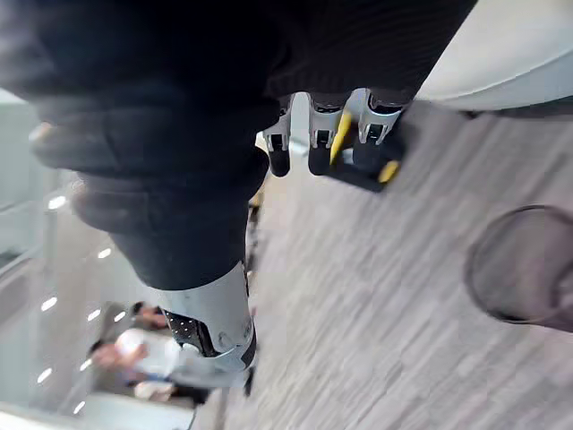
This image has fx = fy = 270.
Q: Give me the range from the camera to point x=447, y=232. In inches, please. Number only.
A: 41.9
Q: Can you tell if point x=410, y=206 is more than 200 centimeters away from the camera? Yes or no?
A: no
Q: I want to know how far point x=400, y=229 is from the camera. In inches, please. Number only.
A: 52.9
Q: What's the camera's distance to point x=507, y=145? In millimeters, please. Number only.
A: 927
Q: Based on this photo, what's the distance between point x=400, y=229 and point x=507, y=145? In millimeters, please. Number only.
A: 544
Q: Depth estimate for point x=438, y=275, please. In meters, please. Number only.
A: 1.035
